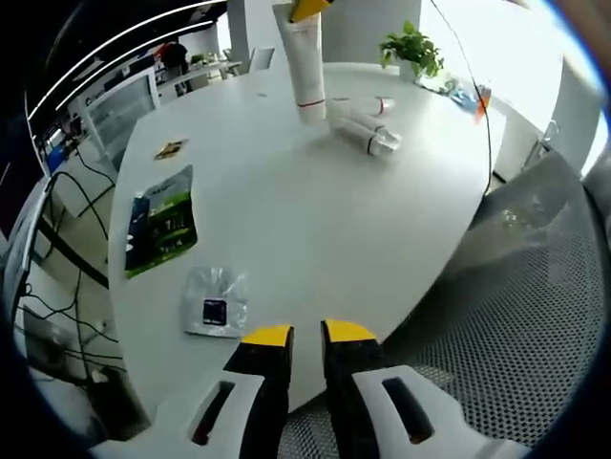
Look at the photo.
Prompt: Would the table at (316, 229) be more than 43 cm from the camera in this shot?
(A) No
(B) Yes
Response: (A)

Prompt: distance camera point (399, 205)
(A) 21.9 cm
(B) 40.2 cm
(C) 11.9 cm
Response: (A)

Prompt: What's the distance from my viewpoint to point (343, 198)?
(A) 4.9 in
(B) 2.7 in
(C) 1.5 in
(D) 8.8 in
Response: (D)

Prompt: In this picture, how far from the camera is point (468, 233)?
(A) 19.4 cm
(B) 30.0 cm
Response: (A)

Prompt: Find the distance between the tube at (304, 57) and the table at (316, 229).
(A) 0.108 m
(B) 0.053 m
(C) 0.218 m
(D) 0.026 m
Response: (C)

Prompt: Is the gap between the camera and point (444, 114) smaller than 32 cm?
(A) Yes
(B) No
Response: (B)

